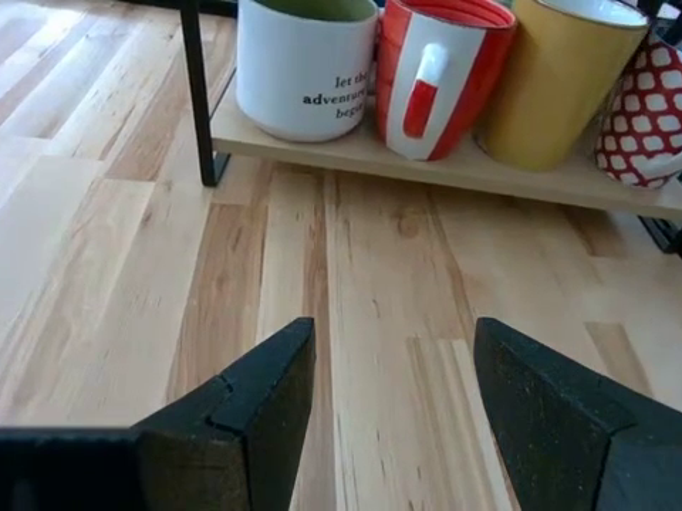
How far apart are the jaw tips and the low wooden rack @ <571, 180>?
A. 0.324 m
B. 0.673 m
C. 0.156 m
A. 0.324 m
